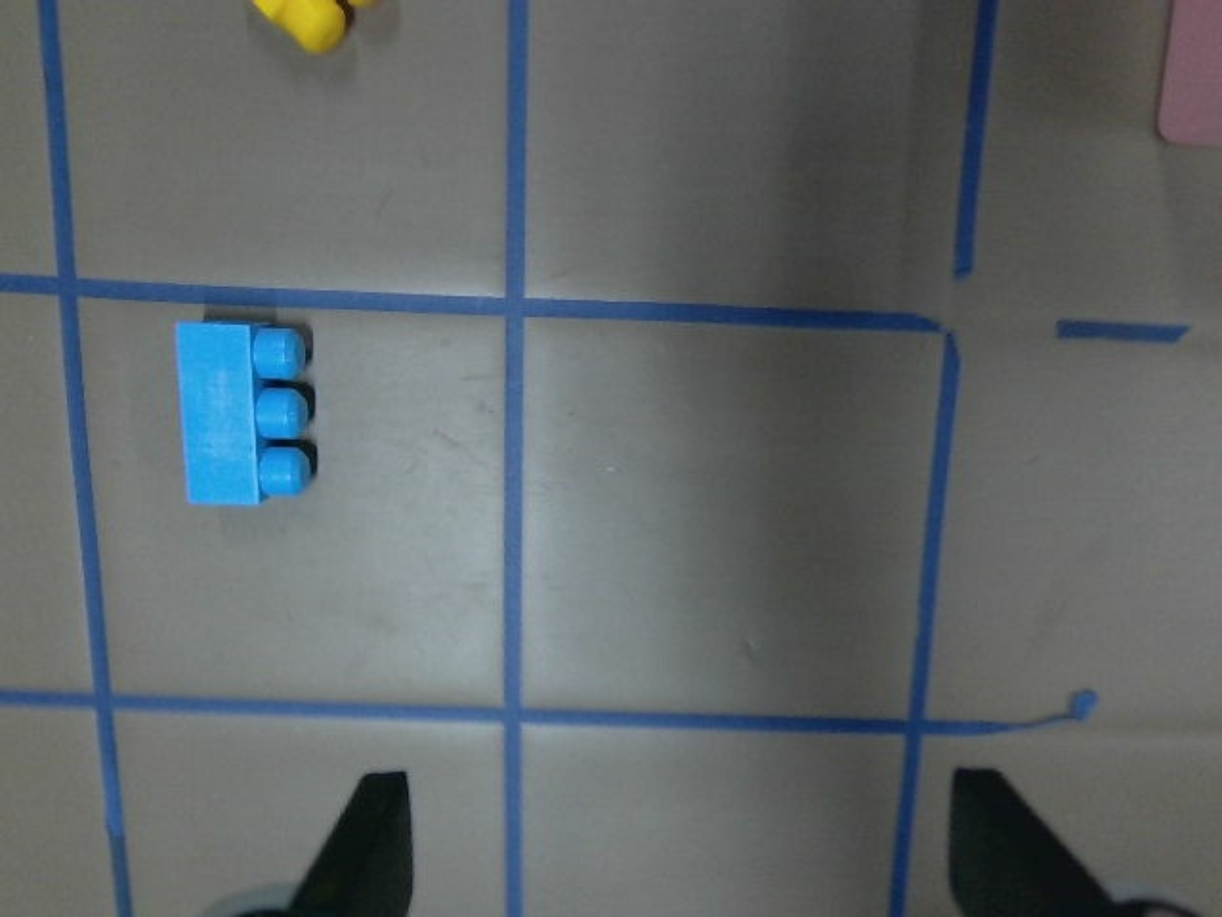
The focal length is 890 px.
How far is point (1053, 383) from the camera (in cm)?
48.7
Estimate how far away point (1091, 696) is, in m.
0.53
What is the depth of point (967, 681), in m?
0.52
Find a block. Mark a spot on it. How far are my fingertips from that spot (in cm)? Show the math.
Where the fingertips would meet: at (684, 779), depth ≈ 16.0 cm
Block: at (243, 421), depth ≈ 45.7 cm
Forward = object depth - fingertip depth = 45.7 - 16.0 = 29.7 cm
Right of the fingertips ≈ -20.5 cm
Down from the fingertips ≈ -7.9 cm
Total distance = sqrt(forward^2 + right^2 + down^2) = sqrt(29.7^2 + (-20.5)^2 + (-7.9)^2) = 36.9 cm
